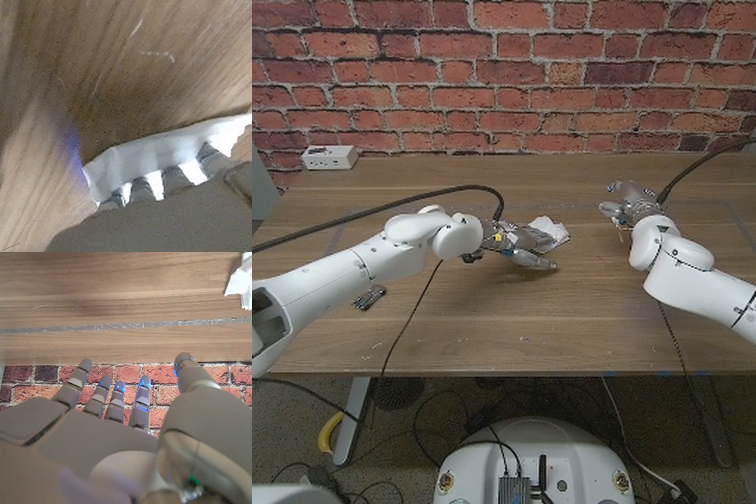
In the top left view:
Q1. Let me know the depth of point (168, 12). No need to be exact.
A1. approximately 10 centimeters

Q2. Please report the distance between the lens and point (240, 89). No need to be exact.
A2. approximately 15 centimeters

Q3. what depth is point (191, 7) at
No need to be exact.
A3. approximately 10 centimeters

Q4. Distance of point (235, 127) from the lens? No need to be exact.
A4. approximately 16 centimeters

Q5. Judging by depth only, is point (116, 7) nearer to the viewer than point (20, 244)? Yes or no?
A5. yes

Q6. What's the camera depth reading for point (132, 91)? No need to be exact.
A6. approximately 13 centimeters

